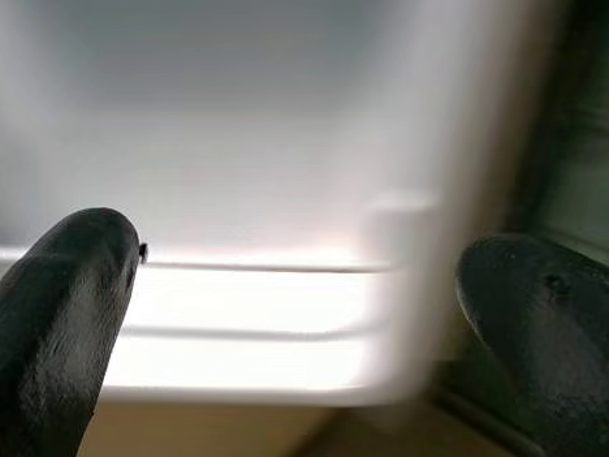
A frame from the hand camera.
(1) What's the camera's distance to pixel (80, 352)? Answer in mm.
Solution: 72 millimetres.
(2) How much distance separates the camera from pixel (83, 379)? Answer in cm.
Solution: 7 centimetres.
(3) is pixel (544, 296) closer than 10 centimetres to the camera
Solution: Yes.
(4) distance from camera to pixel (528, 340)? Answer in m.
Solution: 0.08 metres.
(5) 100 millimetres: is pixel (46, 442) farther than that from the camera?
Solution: No.
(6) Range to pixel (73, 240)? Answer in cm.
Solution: 8 centimetres.
